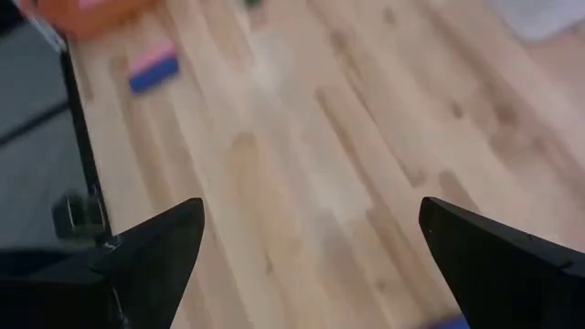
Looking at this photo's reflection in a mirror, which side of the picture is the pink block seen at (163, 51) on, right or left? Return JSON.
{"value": "right"}

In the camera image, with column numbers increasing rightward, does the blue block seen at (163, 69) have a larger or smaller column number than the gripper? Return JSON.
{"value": "smaller"}

